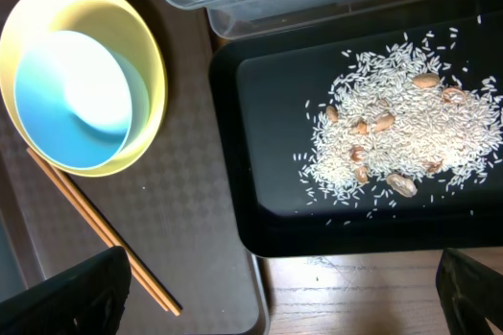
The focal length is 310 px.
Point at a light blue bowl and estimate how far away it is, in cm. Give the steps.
Pixel: (74, 94)
Endpoints: (37, 148), (112, 54)
Size in the image = √((112 − 37)² + (148 − 54)²) = 120 px
Physical size ≈ 11.2 cm
Distance from the camera = focal length × physical size / size in the image = 310 × 11.2 / 120 = 28.9 cm
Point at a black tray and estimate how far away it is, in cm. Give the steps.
Pixel: (275, 70)
Endpoints: (396, 8), (409, 248)
Size in the image = √((409 − 396)² + (248 − 8)²) = 240 px
Physical size ≈ 20.1 cm
Distance from the camera = focal length × physical size / size in the image = 310 × 20.1 / 240 = 26.0 cm
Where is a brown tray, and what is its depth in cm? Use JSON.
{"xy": [163, 201], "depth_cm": 32.9}
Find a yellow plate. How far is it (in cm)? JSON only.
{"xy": [93, 12], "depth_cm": 29.8}
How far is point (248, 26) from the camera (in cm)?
27.5
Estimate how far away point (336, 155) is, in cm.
28.4
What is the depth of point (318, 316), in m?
0.328
